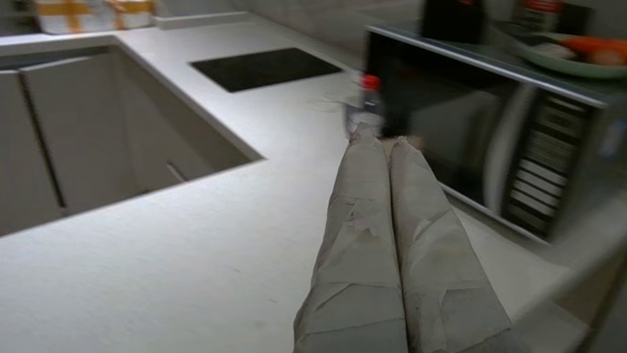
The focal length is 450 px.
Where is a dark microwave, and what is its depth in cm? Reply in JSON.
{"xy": [524, 130], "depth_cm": 76.2}
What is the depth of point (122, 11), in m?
1.72
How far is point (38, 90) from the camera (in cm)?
159.6
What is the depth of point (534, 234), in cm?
80.2
